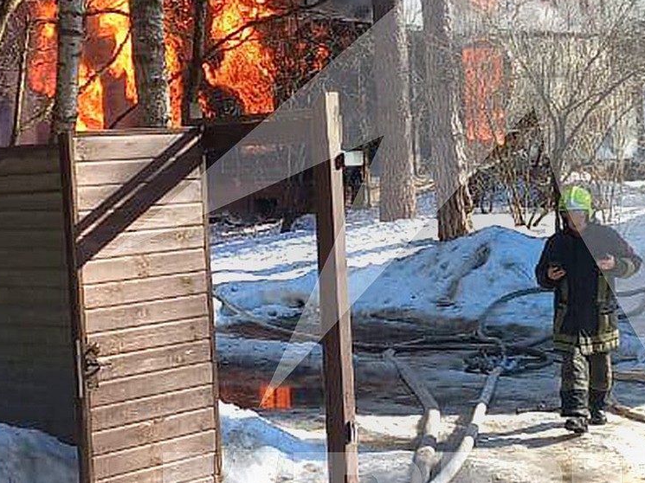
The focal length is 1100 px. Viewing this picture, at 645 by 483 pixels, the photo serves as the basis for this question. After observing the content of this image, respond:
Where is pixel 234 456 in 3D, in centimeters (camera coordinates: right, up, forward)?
(-54, -131, 686)

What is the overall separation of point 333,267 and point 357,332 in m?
6.93

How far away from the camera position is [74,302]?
5.69m

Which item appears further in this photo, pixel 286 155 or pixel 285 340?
pixel 286 155

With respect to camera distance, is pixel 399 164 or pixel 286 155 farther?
pixel 286 155

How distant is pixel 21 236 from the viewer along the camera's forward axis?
6.79 metres

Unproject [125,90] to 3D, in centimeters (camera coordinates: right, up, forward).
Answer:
(-399, 307, 2254)

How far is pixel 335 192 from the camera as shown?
5.75m

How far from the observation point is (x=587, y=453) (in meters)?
7.02

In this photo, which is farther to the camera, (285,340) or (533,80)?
(533,80)

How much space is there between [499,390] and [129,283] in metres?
4.11

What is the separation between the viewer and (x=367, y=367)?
1046 cm

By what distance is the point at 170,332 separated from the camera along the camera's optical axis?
20.0 ft

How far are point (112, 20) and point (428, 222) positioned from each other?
7.14 m

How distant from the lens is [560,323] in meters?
7.54

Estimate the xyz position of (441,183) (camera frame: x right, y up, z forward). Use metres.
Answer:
(1.85, 0.90, 17.19)

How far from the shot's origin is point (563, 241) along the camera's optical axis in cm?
757

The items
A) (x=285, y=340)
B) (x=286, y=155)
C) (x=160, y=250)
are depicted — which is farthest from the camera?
(x=286, y=155)

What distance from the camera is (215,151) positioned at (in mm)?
6396

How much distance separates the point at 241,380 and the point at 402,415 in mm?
2530

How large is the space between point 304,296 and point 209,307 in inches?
334

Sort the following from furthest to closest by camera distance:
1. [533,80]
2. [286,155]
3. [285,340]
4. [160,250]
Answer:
[286,155]
[533,80]
[285,340]
[160,250]

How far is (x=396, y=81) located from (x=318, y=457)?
12177 millimetres
